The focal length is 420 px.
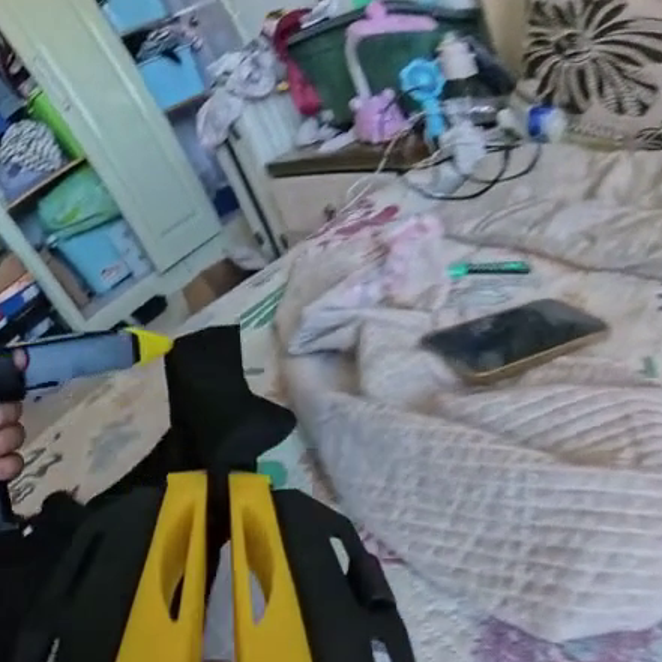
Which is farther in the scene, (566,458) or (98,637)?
(566,458)

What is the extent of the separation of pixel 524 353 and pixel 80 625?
36.1 cm

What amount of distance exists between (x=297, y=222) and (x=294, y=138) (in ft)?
1.010

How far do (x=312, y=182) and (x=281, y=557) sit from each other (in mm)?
1176

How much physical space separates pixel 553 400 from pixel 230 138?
1437 millimetres

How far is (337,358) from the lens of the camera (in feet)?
1.279

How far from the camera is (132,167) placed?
5.946 feet

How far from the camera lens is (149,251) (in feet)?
6.434

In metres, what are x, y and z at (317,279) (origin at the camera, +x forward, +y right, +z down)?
(0.534, -0.015, -0.062)

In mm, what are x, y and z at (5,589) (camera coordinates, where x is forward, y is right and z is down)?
(268, -315, 233)

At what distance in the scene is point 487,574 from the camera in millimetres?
199

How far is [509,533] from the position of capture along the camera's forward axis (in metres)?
0.203

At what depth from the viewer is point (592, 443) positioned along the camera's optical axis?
0.228m

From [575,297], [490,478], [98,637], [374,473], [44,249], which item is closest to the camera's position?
[98,637]

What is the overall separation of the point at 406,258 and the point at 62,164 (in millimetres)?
1853

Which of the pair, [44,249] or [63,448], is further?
[44,249]

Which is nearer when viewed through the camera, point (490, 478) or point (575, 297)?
point (490, 478)

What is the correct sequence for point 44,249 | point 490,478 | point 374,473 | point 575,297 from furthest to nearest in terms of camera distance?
point 44,249 → point 575,297 → point 374,473 → point 490,478

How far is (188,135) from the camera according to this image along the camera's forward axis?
2.177 m

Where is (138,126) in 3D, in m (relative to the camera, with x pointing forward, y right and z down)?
(1.791, -0.791, -1.001)

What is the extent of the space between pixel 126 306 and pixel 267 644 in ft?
6.976

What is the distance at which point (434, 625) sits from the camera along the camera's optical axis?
0.201 meters

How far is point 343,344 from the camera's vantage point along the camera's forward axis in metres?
0.380
